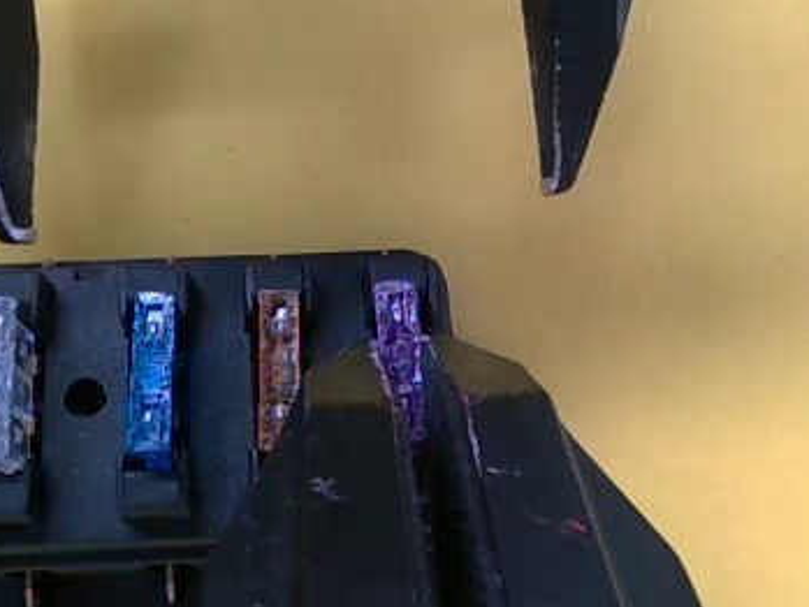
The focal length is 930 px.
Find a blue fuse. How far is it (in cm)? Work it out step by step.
Position in the image: (151, 337)
Edges: (149, 469), (152, 293)
Size in pixels = sqrt((152 - 149)**2 + (469 - 293)**2) = 176 px
Actual size ~ 1.9 cm
Distance from the camera = focal length * actual size / size in pixels = 930 * 1.9 / 176 = 10.0 cm
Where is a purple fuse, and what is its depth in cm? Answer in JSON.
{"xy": [395, 297], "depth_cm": 11.4}
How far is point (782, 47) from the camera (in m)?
0.144
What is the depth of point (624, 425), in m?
0.127
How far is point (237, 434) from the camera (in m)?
0.103
